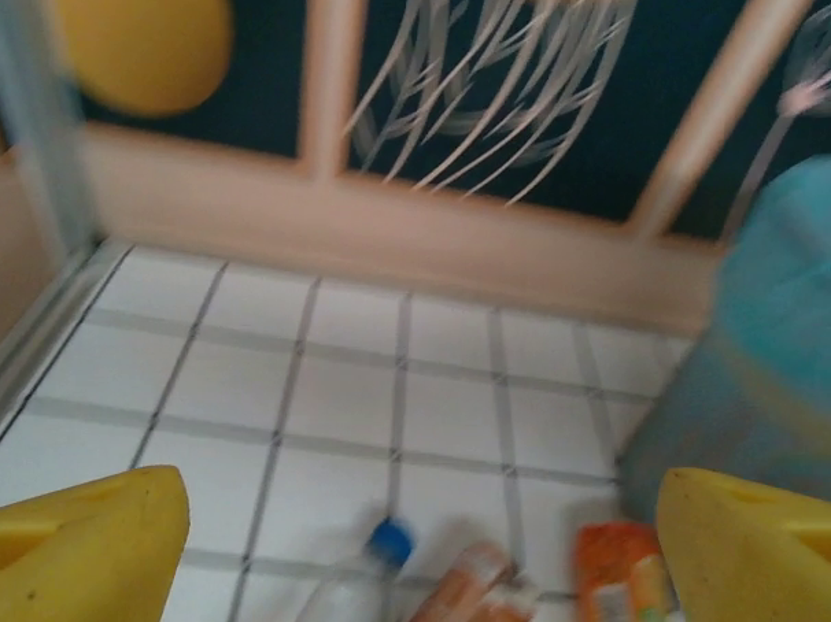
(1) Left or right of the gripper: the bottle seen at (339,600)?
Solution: left
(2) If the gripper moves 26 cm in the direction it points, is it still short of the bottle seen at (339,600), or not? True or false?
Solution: False.
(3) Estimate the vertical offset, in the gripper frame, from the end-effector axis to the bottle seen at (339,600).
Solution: 25.3 cm down.
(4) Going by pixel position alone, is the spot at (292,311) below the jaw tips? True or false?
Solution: False.
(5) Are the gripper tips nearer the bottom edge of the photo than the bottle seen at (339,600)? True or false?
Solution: False.
